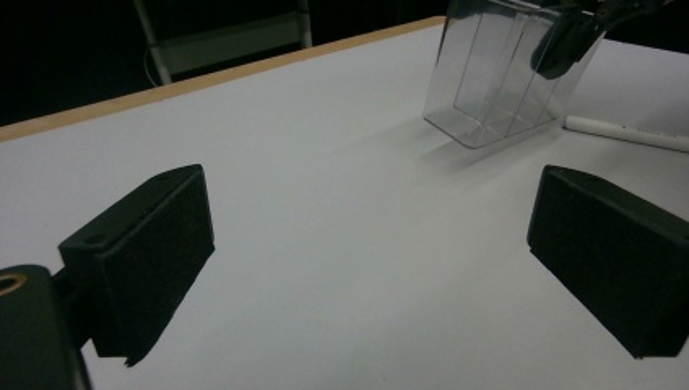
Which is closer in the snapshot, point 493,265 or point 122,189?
point 493,265

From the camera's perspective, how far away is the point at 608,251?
72mm

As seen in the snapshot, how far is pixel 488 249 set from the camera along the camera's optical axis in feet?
0.76

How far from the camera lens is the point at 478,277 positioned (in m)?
0.22

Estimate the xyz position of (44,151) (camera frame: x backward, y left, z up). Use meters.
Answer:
(-0.350, 0.300, 0.043)

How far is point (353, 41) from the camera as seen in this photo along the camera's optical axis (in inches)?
24.72

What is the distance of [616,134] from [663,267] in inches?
13.06

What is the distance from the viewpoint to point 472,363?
0.577 ft

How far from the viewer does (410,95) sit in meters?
0.42

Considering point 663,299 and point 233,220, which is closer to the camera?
point 663,299

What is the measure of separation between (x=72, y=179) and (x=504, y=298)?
0.36 meters

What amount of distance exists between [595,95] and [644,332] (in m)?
0.43

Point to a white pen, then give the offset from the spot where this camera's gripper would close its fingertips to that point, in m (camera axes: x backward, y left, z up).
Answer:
(626,132), offset (-0.207, -0.247, 0.059)

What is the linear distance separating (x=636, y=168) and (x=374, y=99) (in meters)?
0.26

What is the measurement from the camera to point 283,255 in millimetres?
235

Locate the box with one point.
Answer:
[506, 83]

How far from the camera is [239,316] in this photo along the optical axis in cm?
20.2

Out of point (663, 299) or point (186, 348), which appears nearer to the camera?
point (663, 299)

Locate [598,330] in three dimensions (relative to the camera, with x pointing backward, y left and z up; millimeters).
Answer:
(-186, -135, -72)
